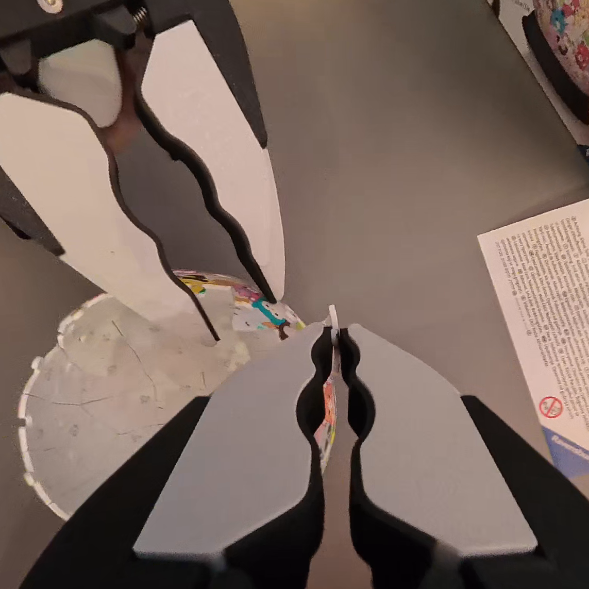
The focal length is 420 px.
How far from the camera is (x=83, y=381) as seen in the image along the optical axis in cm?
19.1

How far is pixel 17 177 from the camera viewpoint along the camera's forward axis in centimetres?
13.2

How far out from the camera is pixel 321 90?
0.317 metres

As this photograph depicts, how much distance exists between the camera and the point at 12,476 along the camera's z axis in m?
0.287

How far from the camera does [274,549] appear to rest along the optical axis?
0.064 metres

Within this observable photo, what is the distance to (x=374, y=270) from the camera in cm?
26.4

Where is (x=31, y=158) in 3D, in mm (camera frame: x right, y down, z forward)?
(-72, -36, 133)

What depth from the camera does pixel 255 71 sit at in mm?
338

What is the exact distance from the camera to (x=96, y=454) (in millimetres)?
185

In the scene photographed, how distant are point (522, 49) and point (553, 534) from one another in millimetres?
314

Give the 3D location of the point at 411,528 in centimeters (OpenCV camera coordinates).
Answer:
(1.9, 3.8, 6.1)

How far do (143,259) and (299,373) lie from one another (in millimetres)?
72

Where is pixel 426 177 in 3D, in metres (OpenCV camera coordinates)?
(0.089, -0.074, 0.274)

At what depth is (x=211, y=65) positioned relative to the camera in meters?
0.148
